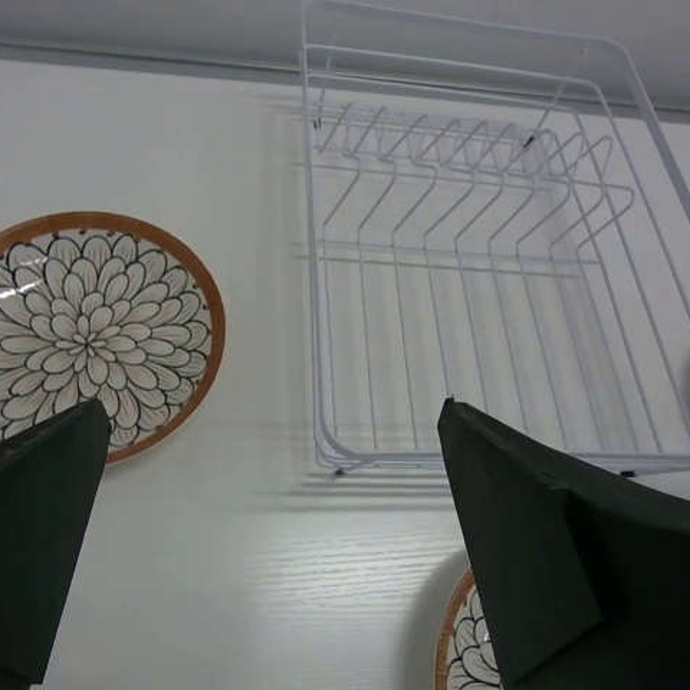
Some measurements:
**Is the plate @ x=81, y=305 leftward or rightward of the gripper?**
left

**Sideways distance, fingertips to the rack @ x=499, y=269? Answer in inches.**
right by 7.9 inches

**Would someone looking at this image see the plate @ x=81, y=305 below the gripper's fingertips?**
no

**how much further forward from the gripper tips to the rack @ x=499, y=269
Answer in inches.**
12.2 inches

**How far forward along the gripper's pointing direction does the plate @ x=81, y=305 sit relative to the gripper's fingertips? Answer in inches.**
8.7 inches

